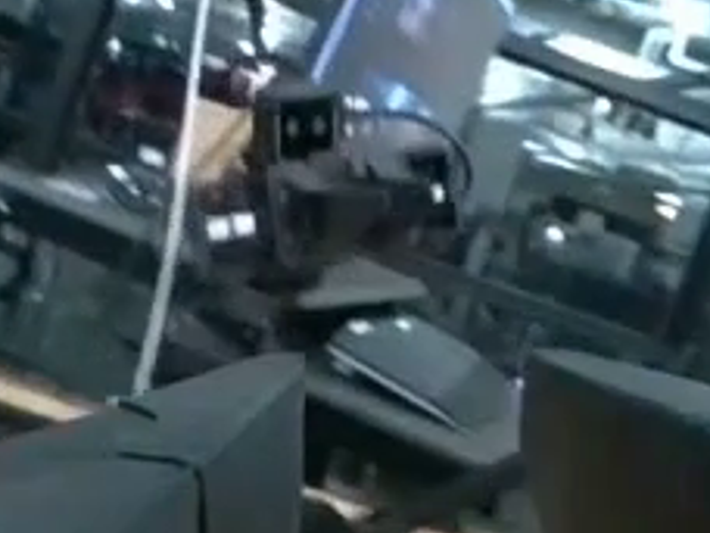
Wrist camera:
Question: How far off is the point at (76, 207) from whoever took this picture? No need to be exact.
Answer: Roughly 120 centimetres from the viewpoint.

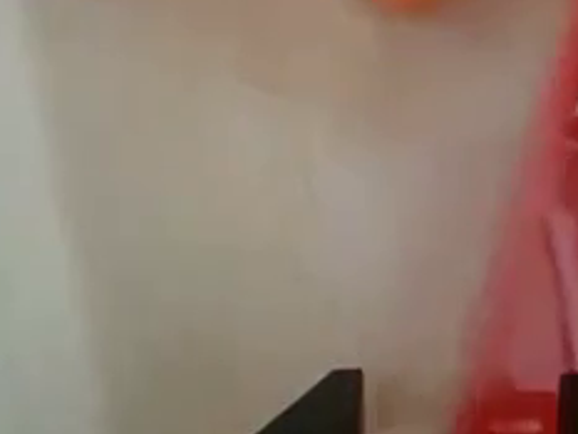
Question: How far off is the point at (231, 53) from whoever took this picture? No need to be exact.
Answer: Roughly 16 centimetres from the viewpoint.

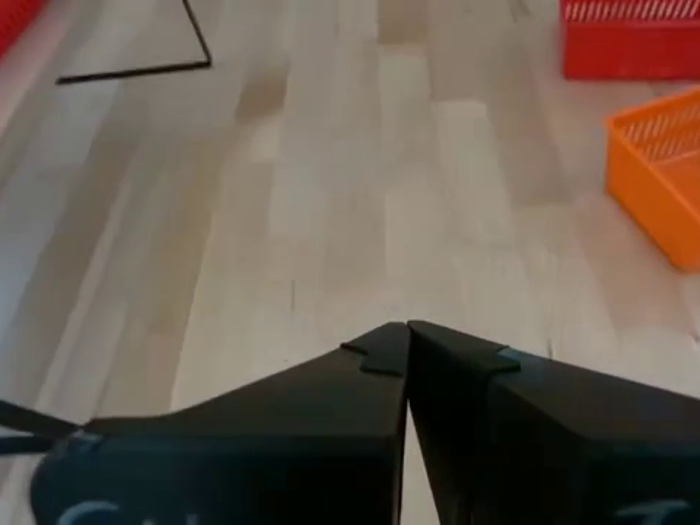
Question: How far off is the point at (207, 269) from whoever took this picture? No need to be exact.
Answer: Roughly 36 centimetres from the viewpoint.

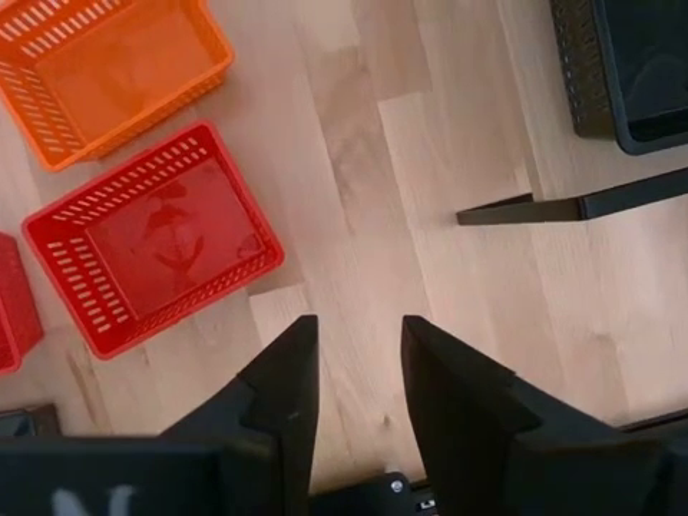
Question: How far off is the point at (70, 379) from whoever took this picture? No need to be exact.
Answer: Roughly 37 centimetres from the viewpoint.

